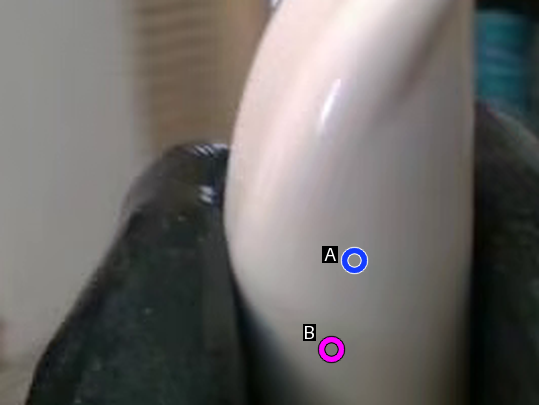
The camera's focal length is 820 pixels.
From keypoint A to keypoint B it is 0.3 inches.
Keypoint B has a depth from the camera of 2.6 inches.
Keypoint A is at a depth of 2.4 inches.
